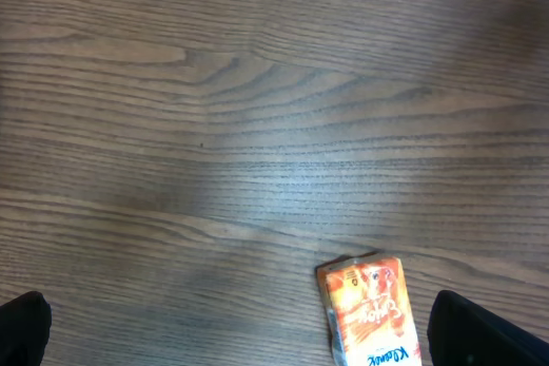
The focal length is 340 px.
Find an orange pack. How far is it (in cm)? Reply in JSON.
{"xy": [361, 283], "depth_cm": 22.2}
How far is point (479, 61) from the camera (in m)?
0.255
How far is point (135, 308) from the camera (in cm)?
24.9
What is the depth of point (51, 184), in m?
0.250
